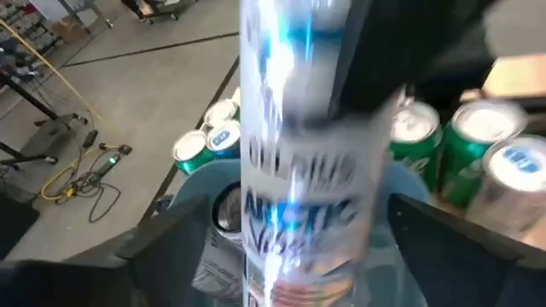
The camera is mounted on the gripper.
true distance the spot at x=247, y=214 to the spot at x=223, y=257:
181 mm
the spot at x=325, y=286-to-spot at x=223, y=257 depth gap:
166 mm
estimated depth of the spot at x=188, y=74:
2658 mm
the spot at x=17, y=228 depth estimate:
1944 mm
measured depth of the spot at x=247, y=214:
105 mm
